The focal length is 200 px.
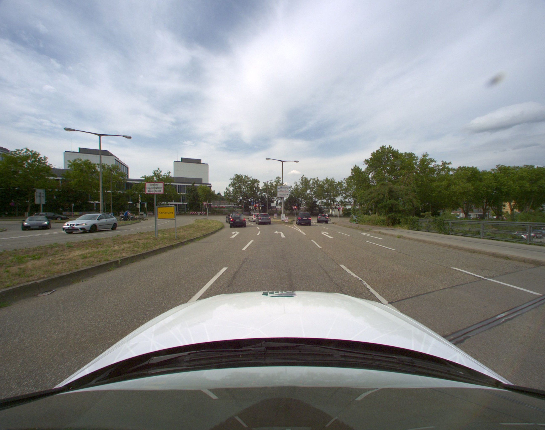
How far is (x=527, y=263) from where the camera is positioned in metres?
6.70

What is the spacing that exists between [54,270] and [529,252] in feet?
49.0

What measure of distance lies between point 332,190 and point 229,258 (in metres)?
73.7

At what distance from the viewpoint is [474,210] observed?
73.5 m

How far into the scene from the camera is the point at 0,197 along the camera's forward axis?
41.6 meters

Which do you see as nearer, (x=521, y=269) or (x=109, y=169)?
(x=521, y=269)

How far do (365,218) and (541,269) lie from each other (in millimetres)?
26641

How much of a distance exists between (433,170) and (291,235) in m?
62.1

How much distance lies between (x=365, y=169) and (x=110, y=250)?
228ft

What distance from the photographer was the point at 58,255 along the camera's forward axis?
18.9 ft

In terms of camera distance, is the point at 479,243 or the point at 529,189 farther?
the point at 529,189

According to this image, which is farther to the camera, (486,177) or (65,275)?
(486,177)

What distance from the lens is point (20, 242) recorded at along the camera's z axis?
947cm

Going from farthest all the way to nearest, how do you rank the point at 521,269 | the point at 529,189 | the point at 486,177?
1. the point at 529,189
2. the point at 486,177
3. the point at 521,269

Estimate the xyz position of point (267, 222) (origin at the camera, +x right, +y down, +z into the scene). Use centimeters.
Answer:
(-121, 114, 2747)

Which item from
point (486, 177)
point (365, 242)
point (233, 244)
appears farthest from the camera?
point (486, 177)

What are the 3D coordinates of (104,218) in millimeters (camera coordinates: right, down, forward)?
(-13572, 375, 16122)

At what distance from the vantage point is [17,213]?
43885 millimetres

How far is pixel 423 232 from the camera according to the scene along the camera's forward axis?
15.6 meters

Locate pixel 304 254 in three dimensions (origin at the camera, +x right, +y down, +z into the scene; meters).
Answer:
(1.06, 1.49, 7.57)

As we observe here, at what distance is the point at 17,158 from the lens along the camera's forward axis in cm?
4098

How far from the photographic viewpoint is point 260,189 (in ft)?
209

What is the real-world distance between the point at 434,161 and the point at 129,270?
250ft
